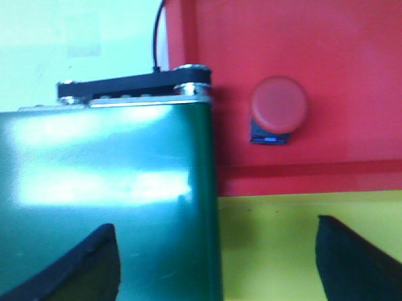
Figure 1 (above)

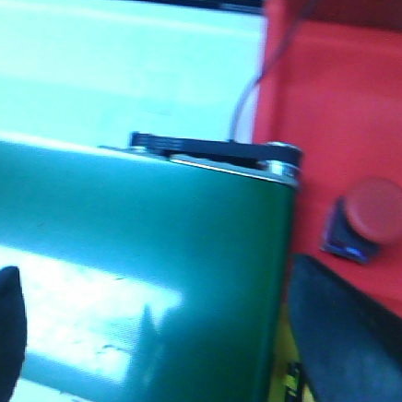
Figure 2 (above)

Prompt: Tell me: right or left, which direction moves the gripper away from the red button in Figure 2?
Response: left

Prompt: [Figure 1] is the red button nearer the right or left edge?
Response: right

